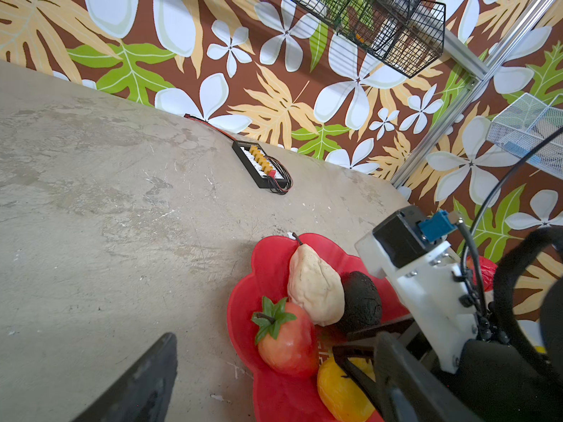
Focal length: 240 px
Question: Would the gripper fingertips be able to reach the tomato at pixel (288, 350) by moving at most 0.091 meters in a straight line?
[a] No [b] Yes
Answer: [a]

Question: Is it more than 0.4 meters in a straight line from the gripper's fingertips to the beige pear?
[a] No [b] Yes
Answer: [a]

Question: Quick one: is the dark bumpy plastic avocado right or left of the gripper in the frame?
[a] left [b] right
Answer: [b]

